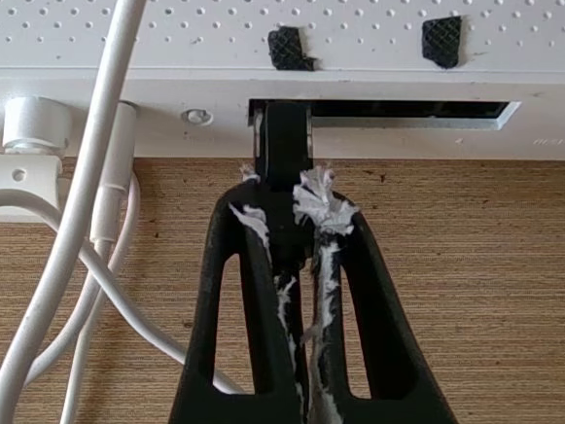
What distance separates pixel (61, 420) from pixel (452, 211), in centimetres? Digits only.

12.0

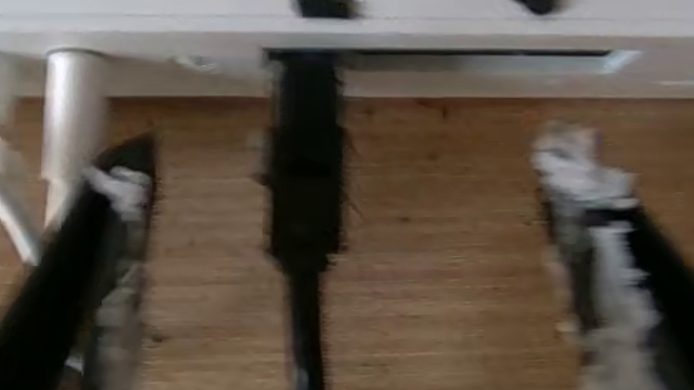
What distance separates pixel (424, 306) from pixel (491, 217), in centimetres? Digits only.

2.1

